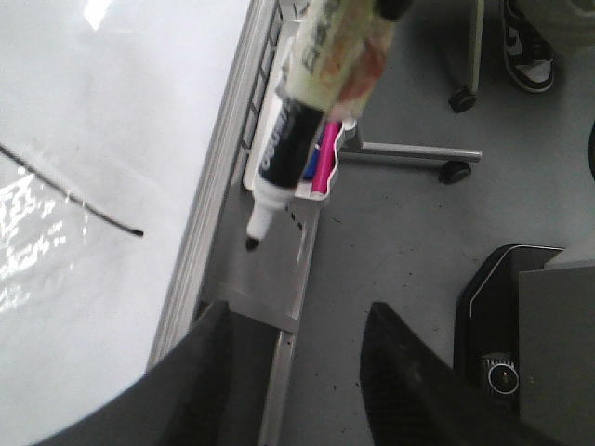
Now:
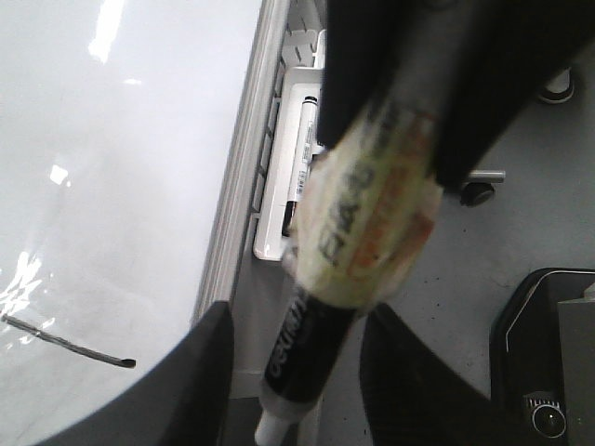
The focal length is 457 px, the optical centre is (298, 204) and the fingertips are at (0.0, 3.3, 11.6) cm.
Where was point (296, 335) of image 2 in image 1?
[282, 132]
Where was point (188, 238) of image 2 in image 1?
[191, 138]
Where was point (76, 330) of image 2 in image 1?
[97, 198]
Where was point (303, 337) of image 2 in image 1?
[286, 132]
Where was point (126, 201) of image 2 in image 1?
[141, 98]
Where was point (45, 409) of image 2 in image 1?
[69, 256]
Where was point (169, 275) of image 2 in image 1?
[174, 167]
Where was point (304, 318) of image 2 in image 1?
[288, 117]
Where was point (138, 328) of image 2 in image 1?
[148, 206]
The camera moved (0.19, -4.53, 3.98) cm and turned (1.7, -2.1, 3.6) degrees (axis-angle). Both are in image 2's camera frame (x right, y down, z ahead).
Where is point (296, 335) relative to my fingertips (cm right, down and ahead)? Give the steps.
Same point in image 1: (282, 132)
Lens distortion: small
Corrected for the turn = (282, 132) rotated by (-1.7, 2.1, -3.6) degrees = (295, 146)
Parallax in y = 146 − 335 = -189 px
Pixels from centre = 146 − 204 = -58 px
Depth = (focal length × move down − pixels from centre × move ahead) ÷ parallax = (457 × (-4.53) − (-58) × 3.98) ÷ (-189) = (-2070.21 − (-230.84)) ÷ (-189) = -1839.37 ÷ (-189) = 9.7 cm
Right of the camera = (x − centre x) × depth ÷ focal length = (296 − 298) × 9.7 ÷ 457 = 0.0 cm
Down from the camera = (y − centre y) × depth ÷ focal length = (335 − 204) × 9.7 ÷ 457 = 2.8 cm
From the fingertips = (right, down, depth) − fingertips = (0.0, 2.8, 9.7) − (0.0, 3.3, 11.6) = (0.0, -0.5, -1.9) cm
Between the fingers? maybe
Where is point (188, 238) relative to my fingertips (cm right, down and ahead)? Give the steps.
Same point in image 1: (191, 138)
Lens distortion: small
Corrected for the turn = (191, 138) rotated by (-1.7, 2.1, -3.6) degrees = (205, 158)
Parallax in y = 158 − 238 = -80 px
Pixels from centre = 158 − 204 = -46 px
Depth = (focal length × move down − pixels from centre × move ahead) ÷ parallax = (457 × (-4.53) − (-46) × 3.98) ÷ (-80) = (-2070.21 − (-183.08)) ÷ (-80) = -1887.13 ÷ (-80) = 23.6 cm
Right of the camera = (x − centre x) × depth ÷ focal length = (188 − 298) × 23.6 ÷ 457 = -5.7 cm
Down from the camera = (y − centre y) × depth ÷ focal length = (238 − 204) × 23.6 ÷ 457 = 1.8 cm
From the fingertips = (right, down, depth) − fingertips = (-5.7, 1.8, 23.6) − (0.0, 3.3, 11.6) = (-5.7, -1.5, 12.0) cm
Between the fingers? no
